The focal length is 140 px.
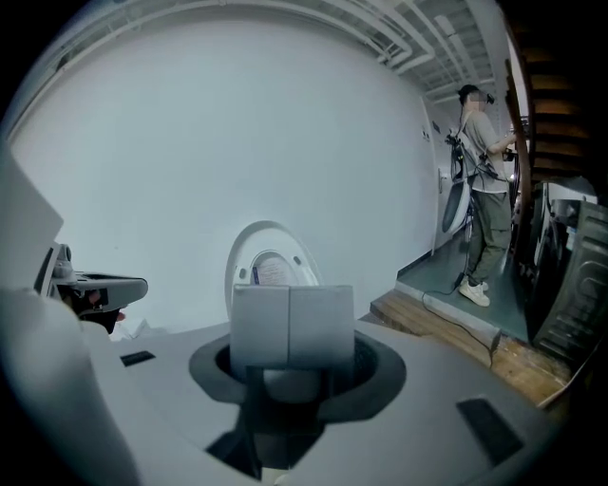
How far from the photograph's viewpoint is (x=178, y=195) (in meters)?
0.477

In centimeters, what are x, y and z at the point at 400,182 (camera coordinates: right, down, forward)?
(81.9, -51.6, 99.1)

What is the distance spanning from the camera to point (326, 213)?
30.16 inches

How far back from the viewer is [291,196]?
67.2 cm

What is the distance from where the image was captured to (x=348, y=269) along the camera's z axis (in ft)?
3.005

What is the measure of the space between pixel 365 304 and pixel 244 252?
1.037 metres

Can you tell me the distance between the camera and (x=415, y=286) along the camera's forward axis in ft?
3.554

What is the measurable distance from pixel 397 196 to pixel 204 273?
139.1 cm

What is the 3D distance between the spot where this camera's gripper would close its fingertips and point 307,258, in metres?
0.507

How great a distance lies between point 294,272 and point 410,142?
1.570m

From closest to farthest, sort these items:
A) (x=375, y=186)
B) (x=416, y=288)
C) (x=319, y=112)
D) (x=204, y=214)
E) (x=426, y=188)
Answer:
(x=204, y=214)
(x=319, y=112)
(x=375, y=186)
(x=416, y=288)
(x=426, y=188)

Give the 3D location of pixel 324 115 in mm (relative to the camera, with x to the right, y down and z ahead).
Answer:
(133, -734, 642)

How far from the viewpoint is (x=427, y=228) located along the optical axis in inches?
53.07

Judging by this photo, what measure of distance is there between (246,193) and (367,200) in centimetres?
73.2

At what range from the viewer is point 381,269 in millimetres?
1075

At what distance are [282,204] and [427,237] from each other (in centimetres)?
176.3

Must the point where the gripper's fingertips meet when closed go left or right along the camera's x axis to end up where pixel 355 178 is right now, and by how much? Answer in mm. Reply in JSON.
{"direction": "right", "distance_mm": 343}

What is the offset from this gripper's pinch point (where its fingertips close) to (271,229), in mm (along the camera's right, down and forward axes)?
(-122, -123, 511)

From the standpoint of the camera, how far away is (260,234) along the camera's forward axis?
0.598m

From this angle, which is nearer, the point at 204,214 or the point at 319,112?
the point at 204,214

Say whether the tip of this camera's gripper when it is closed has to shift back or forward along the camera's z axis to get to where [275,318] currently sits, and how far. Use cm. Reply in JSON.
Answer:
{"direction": "back", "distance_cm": 3.3}

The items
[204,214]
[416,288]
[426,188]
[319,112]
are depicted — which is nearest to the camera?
[204,214]

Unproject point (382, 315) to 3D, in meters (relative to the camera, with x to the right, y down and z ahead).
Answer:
(0.666, 0.574, 1.015)

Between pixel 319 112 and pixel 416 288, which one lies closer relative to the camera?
pixel 319 112

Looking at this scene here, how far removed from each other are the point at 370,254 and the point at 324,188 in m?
0.581

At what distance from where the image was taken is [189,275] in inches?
21.85
